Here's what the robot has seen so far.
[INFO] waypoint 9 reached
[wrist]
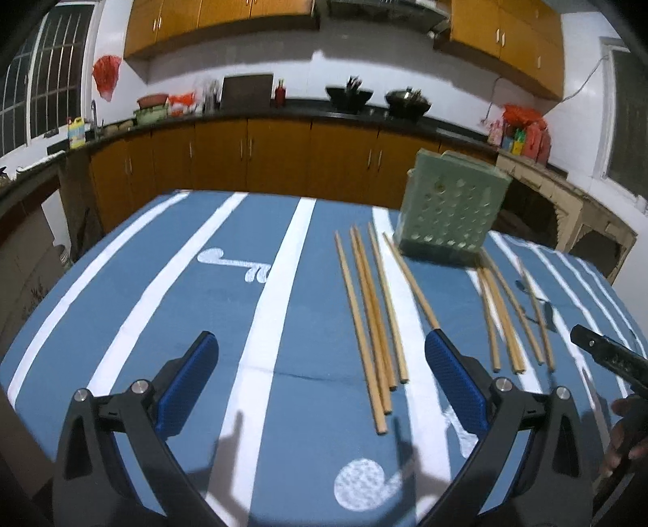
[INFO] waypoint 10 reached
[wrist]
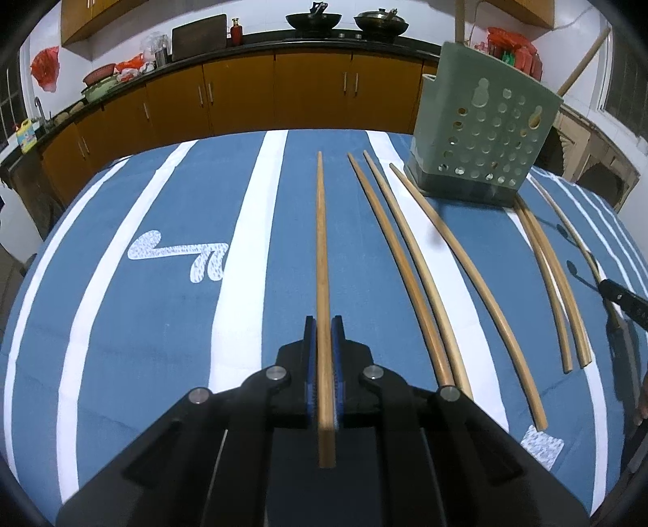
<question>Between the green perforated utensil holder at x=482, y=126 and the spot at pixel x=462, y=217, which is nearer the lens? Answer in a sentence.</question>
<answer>Depth-wise, of the spot at pixel x=462, y=217 and the green perforated utensil holder at x=482, y=126, the nearer is the green perforated utensil holder at x=482, y=126.</answer>
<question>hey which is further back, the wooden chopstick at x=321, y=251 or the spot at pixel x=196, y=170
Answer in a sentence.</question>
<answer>Of the wooden chopstick at x=321, y=251 and the spot at pixel x=196, y=170, the one sitting further away is the spot at pixel x=196, y=170.</answer>
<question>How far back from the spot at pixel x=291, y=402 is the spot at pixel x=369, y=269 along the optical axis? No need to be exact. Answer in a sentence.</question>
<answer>How much farther the spot at pixel x=369, y=269 is than the spot at pixel x=291, y=402 from the camera: 0.1 m.</answer>
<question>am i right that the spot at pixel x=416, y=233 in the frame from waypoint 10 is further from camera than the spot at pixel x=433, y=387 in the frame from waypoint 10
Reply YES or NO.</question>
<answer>YES.</answer>
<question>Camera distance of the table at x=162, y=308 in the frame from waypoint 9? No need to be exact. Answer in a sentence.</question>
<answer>Measured from the camera, the table at x=162, y=308 in the frame from waypoint 9 is 0.2 m away.</answer>
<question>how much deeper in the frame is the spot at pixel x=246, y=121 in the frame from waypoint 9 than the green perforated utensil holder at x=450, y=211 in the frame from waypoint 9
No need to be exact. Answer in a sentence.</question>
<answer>The spot at pixel x=246, y=121 in the frame from waypoint 9 sits deeper in the scene than the green perforated utensil holder at x=450, y=211 in the frame from waypoint 9, by 1.0 m.</answer>
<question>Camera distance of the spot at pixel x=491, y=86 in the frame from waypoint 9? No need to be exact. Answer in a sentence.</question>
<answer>The camera's distance to the spot at pixel x=491, y=86 in the frame from waypoint 9 comes out to 1.3 m.</answer>
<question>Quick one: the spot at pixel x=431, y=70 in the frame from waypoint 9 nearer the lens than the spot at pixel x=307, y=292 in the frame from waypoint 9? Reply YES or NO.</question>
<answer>NO.</answer>
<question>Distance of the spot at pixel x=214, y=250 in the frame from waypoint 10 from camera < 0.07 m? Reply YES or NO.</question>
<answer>NO.</answer>
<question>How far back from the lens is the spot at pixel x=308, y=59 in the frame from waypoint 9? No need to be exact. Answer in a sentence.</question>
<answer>The range from the camera to the spot at pixel x=308, y=59 in the frame from waypoint 9 is 1.4 m.</answer>
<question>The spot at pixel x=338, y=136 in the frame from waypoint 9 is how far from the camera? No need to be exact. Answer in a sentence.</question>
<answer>The z-distance from the camera to the spot at pixel x=338, y=136 in the frame from waypoint 9 is 1.3 m.</answer>
